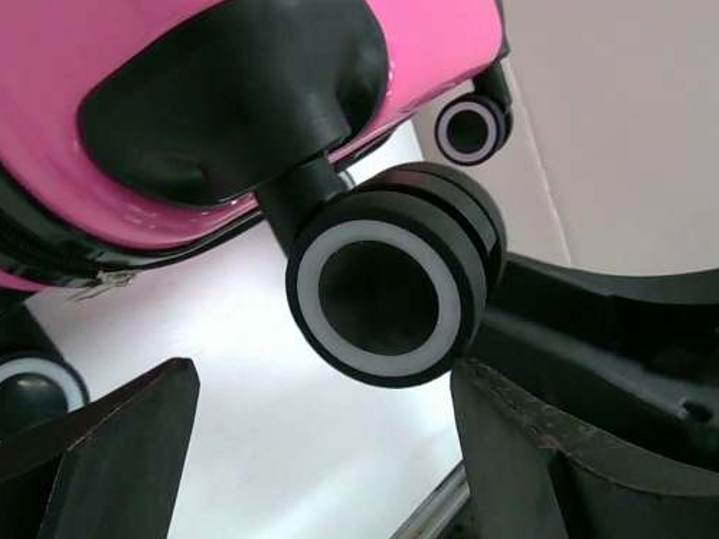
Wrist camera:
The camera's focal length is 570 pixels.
In the real world, how wide is the black corner housing in cm?
4.2
longest dimension the black corner housing
(in cm)
9.2
Next, the distance between the black corner housing located at x=232, y=90 and the wheel located at x=383, y=291. (in cm)
6.5
depth of the black corner housing
(in cm)
14.3
